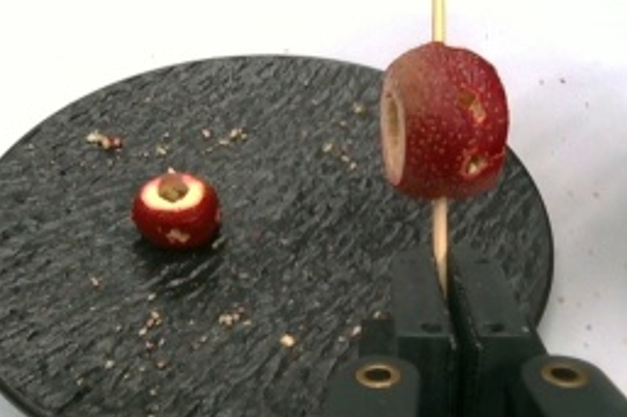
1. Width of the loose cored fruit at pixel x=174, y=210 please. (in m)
Close to 0.029 m.
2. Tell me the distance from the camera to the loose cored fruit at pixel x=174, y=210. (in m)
The depth is 0.183 m.
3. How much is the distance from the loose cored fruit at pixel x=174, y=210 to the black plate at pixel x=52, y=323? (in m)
Close to 0.051 m.
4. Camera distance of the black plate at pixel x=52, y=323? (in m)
Close to 0.159 m.
